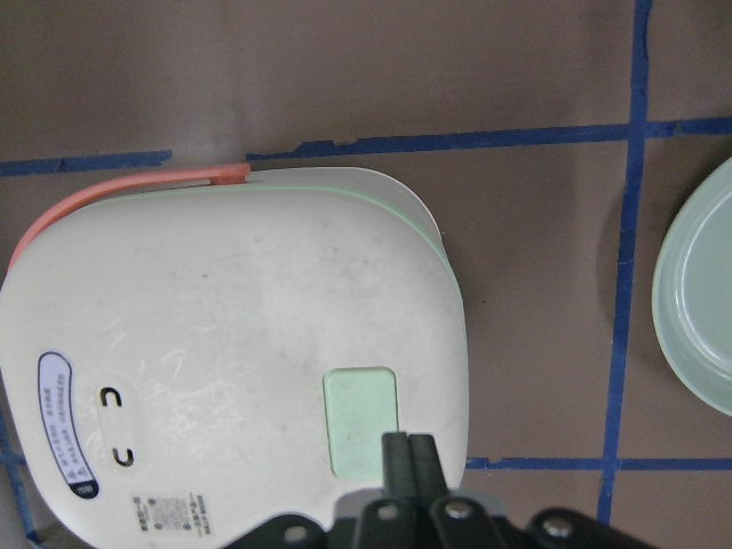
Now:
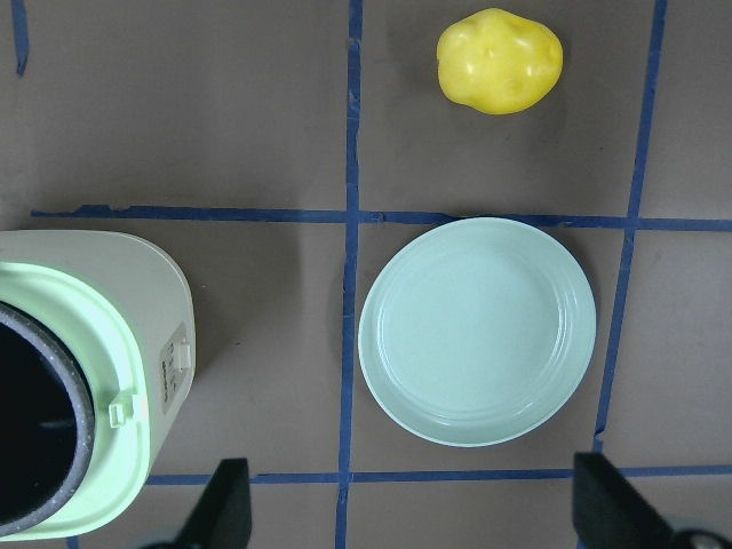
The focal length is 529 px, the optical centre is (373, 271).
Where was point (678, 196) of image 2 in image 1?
out of view
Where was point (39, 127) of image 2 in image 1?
[253, 51]
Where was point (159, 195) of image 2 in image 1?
[391, 122]
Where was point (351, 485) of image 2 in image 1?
[618, 474]
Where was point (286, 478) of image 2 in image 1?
[538, 464]
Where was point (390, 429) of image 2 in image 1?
[674, 405]
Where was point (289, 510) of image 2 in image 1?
[540, 501]
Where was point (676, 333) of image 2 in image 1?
out of view
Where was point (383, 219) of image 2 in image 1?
[680, 130]
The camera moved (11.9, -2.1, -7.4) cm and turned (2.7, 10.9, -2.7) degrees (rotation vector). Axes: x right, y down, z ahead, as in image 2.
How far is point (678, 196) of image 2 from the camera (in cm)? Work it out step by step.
In image 1: out of view, so can't triangulate
Depth: about 44.6 cm
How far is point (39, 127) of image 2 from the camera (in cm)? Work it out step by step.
In image 1: (253, 51)
Lens distortion: small
With the camera's turn undone = (253, 51) rotated by (-2.7, -10.9, 2.7) degrees = (155, 59)
Parallax in x = 155 - 39 = 116 px
Pixels from centre = 155 - 373 = -218 px
Depth = (focal length * move right - pixels from centre * move ahead) / parallax = (529 * 11.9 - (-218) * (-7.4)) / 116 = (6295.1 - 1613.2) / 116 = 4681.9 / 116 = 40.4 cm
